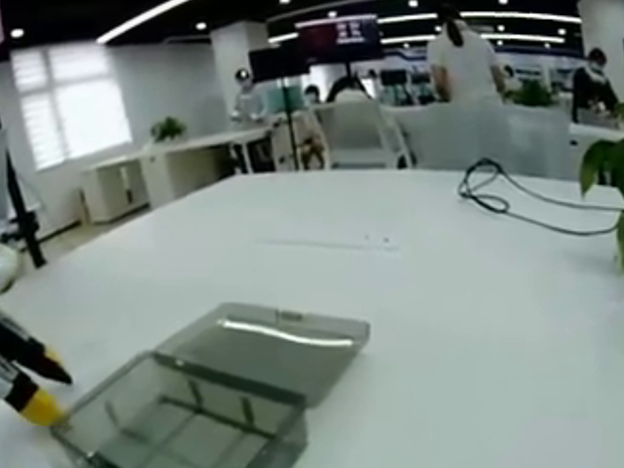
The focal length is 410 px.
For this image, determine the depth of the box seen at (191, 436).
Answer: 276 mm
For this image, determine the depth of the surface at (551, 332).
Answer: 356 mm
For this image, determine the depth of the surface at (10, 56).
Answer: 3736 mm
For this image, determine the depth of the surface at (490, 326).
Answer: 380 mm
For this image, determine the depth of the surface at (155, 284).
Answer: 586 mm
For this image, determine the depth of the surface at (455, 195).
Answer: 865 mm
